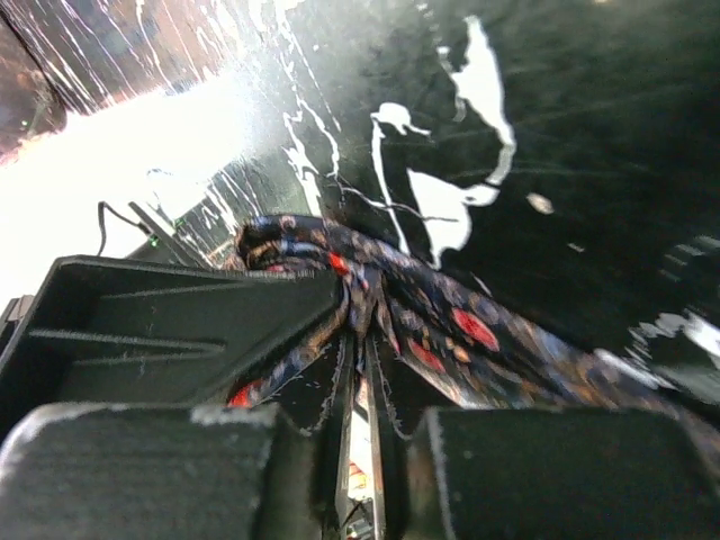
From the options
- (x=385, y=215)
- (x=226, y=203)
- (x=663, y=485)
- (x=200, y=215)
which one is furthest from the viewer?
(x=200, y=215)

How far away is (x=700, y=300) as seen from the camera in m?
0.055

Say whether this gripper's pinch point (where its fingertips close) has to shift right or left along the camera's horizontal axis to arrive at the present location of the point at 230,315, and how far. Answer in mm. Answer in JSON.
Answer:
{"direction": "left", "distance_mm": 36}

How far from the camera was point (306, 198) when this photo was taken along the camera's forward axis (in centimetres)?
12.9

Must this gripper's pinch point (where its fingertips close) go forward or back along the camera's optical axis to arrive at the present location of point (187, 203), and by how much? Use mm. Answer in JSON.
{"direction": "forward", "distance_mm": 140}

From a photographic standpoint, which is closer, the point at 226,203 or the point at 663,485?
the point at 663,485

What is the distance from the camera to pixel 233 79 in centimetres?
11.1

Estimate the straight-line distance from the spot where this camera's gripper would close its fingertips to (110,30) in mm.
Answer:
143

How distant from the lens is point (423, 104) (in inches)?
2.66

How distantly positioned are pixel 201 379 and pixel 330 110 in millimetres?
73

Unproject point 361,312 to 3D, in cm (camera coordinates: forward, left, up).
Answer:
(12.8, 0.1, -1.1)

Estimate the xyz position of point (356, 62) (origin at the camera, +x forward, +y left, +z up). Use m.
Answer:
(0.073, 0.001, 0.035)

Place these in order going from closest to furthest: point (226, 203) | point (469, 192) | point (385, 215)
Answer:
point (469, 192)
point (385, 215)
point (226, 203)

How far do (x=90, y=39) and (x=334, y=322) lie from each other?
0.171m

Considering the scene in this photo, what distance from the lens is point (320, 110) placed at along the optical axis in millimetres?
91

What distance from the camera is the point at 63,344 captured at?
0.379 ft

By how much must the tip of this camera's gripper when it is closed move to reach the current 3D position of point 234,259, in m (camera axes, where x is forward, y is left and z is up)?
(0.004, 0.043, 0.025)

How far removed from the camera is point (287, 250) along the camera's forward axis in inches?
5.61

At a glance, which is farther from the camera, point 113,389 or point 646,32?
point 113,389

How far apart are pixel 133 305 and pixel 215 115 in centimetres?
6.4

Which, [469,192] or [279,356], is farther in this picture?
[279,356]

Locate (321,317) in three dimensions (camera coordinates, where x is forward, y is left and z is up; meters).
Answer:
(0.126, 0.012, -0.012)

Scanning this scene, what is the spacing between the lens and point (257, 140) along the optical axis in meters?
0.127

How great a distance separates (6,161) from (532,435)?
55.3 cm

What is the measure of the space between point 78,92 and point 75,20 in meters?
0.163

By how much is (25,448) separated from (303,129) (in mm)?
85

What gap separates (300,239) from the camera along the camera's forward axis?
136 millimetres
